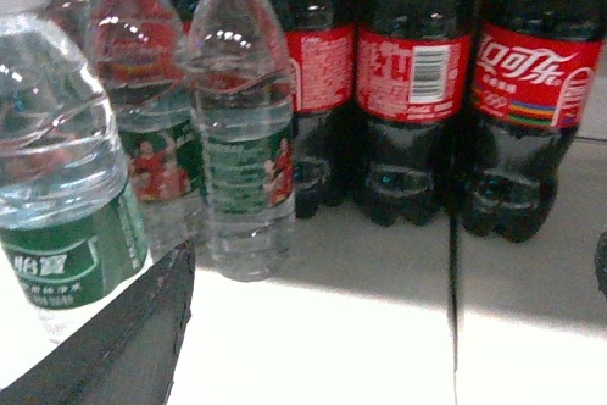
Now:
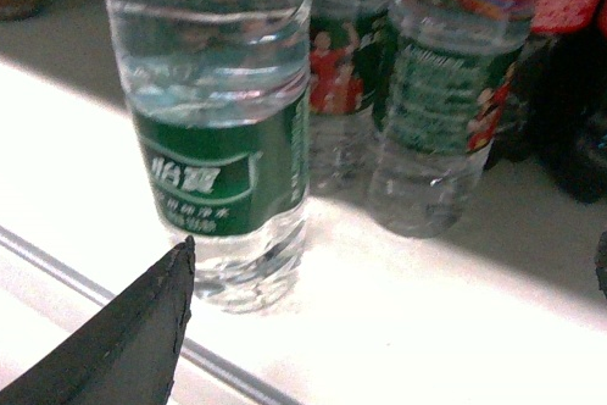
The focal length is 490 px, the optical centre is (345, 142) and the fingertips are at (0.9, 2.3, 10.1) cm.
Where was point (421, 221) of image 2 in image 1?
[257, 266]
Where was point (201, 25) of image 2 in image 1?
[35, 156]
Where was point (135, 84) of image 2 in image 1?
out of view
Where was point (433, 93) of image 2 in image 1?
[230, 170]
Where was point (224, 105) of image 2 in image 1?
[62, 208]
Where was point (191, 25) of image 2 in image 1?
[28, 158]
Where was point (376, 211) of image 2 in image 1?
[223, 267]
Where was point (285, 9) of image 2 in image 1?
[95, 134]
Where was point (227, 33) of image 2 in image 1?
[55, 159]
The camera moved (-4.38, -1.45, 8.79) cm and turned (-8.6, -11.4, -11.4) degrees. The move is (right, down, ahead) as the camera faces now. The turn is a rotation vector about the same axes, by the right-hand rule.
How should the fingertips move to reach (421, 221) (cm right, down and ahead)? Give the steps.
Same point in image 1: (257, 266)
Lens distortion: small
Corrected for the turn = (257, 266) rotated by (8.6, 11.4, 11.4) degrees = (341, 179)
Parallax in x = 341 − 421 = -80 px
Pixels from centre = 341 − 345 = -4 px
Depth = (focal length × move right − pixels from centre × move ahead) ÷ parallax = (490 × (-4.38) − (-4) × 8.79) ÷ (-80) = (-2146.2 − (-35.16)) ÷ (-80) = -2111.04 ÷ (-80) = 26.4 cm
Right of the camera = (x − centre x) × depth ÷ focal length = (421 − 345) × 26.4 ÷ 490 = 4.1 cm
Down from the camera = (y − centre y) × depth ÷ focal length = (221 − 142) × 26.4 ÷ 490 = 4.3 cm
Offset = (right, down, depth) − fingertips = (4.1, 4.3, 26.4) − (0.9, 2.3, 10.1) = (3.2, 2.0, 16.3) cm
Between the fingers? no
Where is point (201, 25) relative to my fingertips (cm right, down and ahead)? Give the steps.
Same point in image 1: (35, 156)
Lens distortion: small, but the point shifts too little to triangulate reliably
Estimated depth ≈ 13.4 cm
Right of the camera = (x − centre x) × depth ÷ focal length = (201 − 345) × 13.4 ÷ 490 = -3.9 cm
Down from the camera = (y − centre y) × depth ÷ focal length = (25 − 142) × 13.4 ÷ 490 = -3.2 cm
Offset = (right, down, depth) − fingertips = (-3.9, -3.2, 13.4) − (0.9, 2.3, 10.1) = (-4.8, -5.5, 3.3) cm
Between the fingers? no
